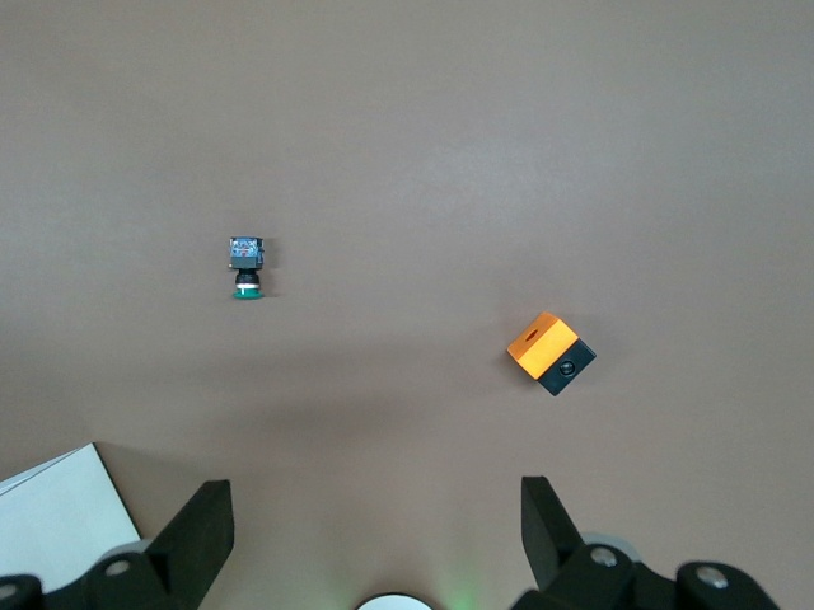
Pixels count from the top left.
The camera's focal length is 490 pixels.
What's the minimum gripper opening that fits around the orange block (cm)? Approximately 7.1 cm.
